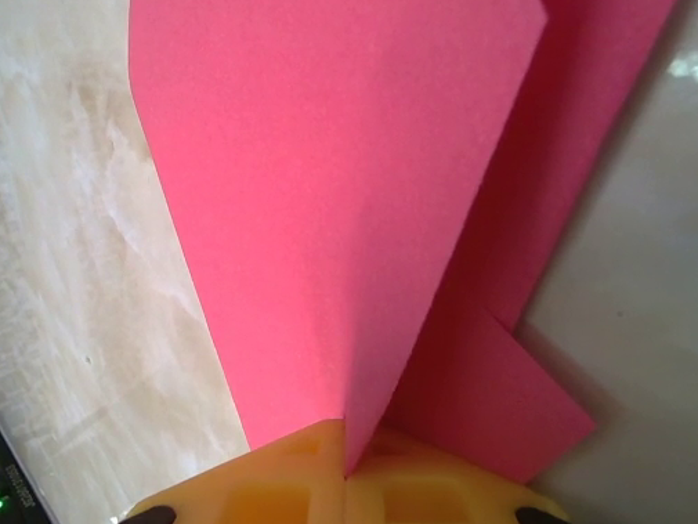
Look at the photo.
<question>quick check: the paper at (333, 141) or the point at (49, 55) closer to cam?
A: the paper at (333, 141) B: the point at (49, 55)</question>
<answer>A</answer>
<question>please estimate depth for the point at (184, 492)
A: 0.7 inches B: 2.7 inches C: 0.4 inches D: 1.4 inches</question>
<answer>B</answer>
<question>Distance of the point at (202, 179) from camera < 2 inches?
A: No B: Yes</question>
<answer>A</answer>
